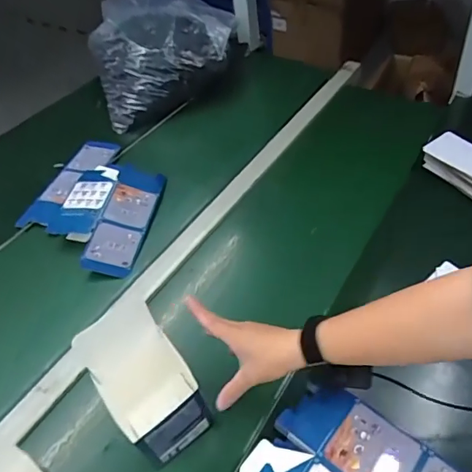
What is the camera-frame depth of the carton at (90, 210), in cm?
82.5
